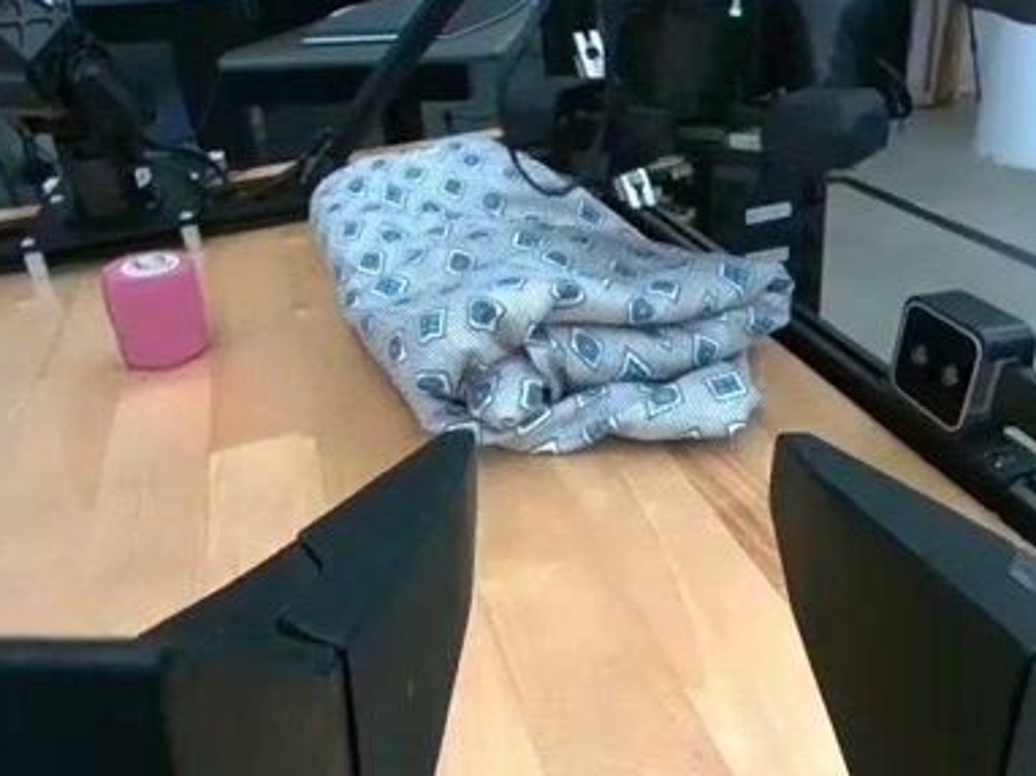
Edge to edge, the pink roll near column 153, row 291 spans 4.6 cm.
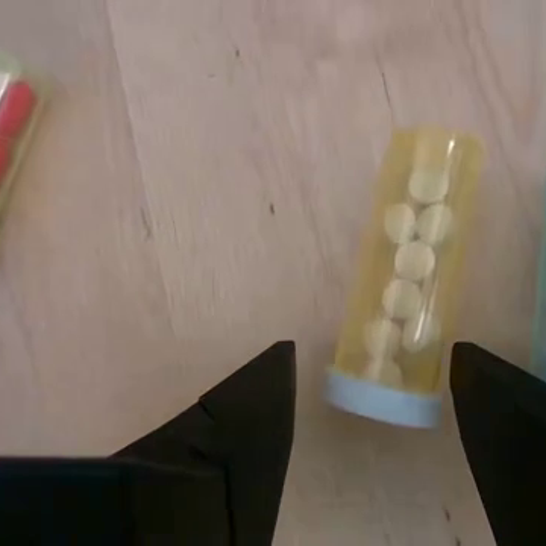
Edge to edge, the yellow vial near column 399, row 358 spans 2.5 cm.
